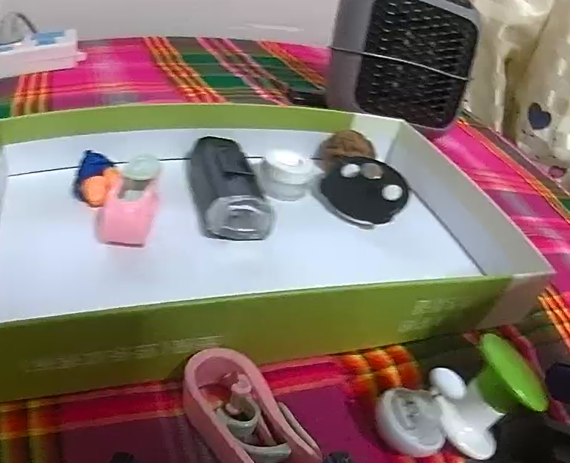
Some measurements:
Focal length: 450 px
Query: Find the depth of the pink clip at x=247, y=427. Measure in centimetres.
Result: 12.3
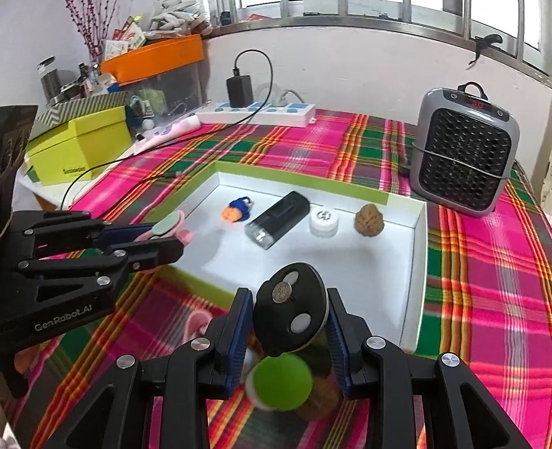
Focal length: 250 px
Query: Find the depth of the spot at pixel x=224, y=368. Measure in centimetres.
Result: 6.9
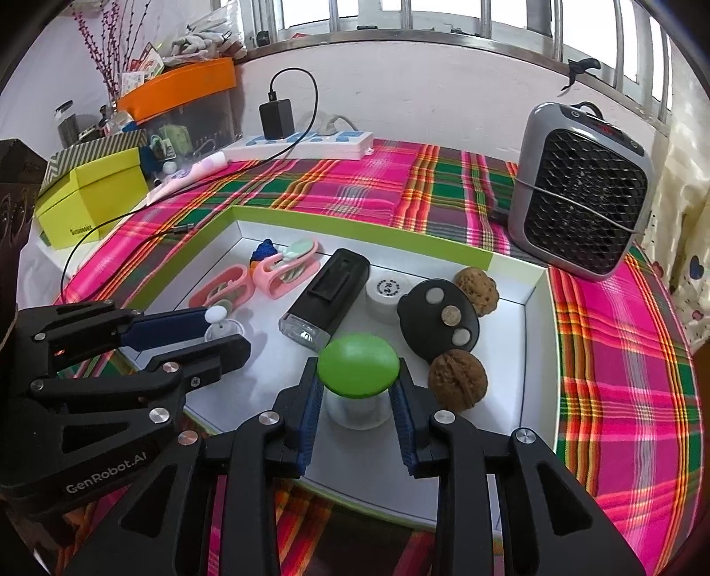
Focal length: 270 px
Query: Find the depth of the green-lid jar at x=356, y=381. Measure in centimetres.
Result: 9.9
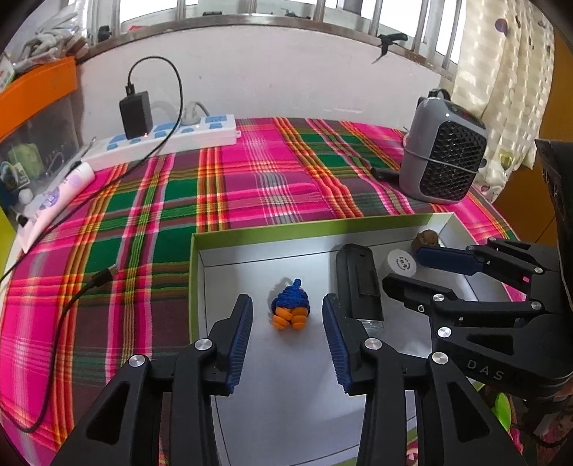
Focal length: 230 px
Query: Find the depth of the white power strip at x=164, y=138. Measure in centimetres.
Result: 26.5
